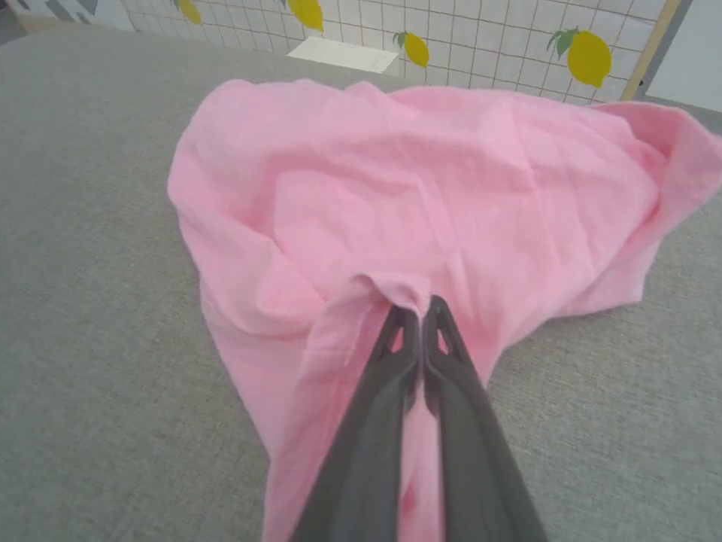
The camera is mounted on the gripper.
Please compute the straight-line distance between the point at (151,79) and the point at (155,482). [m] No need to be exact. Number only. 0.31
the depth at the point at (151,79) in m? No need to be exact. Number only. 0.32
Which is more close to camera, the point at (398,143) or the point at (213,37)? point at (398,143)
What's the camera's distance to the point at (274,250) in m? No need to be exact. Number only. 0.15
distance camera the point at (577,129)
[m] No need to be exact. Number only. 0.13
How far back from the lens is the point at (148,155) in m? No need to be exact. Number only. 0.25
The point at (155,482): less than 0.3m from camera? Yep.
